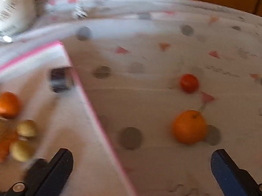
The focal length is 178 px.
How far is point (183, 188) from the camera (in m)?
0.173
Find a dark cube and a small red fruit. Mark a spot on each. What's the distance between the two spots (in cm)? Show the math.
Dark cube: at (60, 79), depth ≈ 21.9 cm
Small red fruit: at (189, 82), depth ≈ 25.1 cm
Offset in the image plane ≈ 17.7 cm
Depth offset = 25.1 − 21.9 = 3.2 cm
Total distance = √(offset in the image plane² + depth offset²) = √(17.7² + 3.2²) = 18.0 cm
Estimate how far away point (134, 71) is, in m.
0.282
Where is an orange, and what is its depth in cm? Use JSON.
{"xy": [189, 126], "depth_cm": 19.1}
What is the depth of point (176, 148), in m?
0.204
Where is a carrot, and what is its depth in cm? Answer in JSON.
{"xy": [0, 149], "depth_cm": 16.3}
